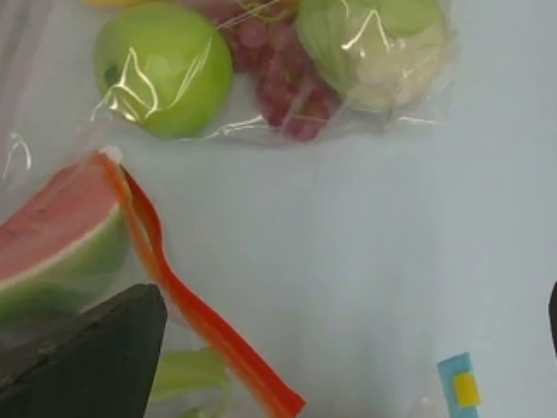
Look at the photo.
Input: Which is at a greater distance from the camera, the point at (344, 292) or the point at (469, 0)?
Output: point at (469, 0)
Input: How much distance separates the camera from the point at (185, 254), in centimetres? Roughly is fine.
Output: 41
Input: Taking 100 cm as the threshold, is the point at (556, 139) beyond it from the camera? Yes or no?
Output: no
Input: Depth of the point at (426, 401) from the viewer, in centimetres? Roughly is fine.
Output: 36
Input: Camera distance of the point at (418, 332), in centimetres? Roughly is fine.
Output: 37
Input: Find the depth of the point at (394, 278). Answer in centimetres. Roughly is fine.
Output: 39
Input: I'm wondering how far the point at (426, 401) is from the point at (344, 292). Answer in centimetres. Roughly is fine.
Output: 8
